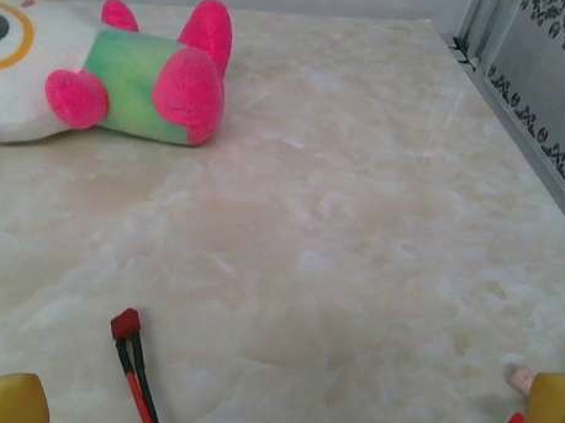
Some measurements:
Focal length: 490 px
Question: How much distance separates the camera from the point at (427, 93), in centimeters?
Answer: Approximately 42.7 centimeters.

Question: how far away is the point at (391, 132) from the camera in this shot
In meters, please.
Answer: 0.379 meters.

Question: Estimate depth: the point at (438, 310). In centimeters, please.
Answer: It's 26.7 centimeters away.

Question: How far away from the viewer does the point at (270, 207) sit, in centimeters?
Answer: It's about 30.6 centimeters away.

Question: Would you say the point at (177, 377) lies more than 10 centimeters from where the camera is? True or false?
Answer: true

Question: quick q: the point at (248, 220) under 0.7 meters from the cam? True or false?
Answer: true

